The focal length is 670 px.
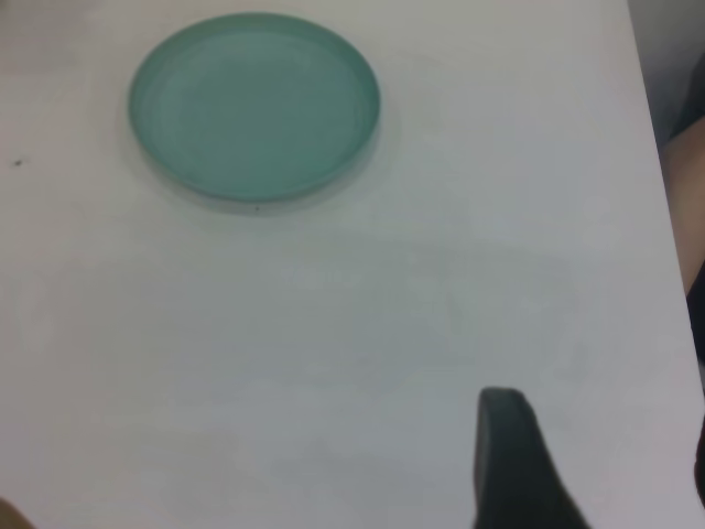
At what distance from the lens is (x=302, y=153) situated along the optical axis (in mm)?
538

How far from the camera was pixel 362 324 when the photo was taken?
18.56 inches

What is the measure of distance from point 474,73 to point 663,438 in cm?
34.0

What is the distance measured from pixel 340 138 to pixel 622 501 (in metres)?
0.33

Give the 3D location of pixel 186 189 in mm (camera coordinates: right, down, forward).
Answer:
(-124, -63, 520)

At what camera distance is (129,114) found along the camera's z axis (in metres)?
0.53

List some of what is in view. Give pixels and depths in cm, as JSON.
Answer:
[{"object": "green plate", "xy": [255, 104], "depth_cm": 56.1}]

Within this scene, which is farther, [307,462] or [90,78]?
[90,78]

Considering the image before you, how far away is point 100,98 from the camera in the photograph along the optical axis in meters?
0.56

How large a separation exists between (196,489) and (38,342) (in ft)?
0.49

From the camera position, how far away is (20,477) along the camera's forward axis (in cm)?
41.1

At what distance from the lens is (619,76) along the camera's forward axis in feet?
2.00

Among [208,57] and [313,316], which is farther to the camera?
[208,57]

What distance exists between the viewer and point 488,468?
9.8cm

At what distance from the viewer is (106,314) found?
0.47 metres

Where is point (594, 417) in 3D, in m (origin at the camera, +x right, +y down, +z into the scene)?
(0.164, 0.097, 0.447)

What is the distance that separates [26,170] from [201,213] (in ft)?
0.46

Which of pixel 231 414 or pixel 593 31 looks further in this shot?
pixel 593 31
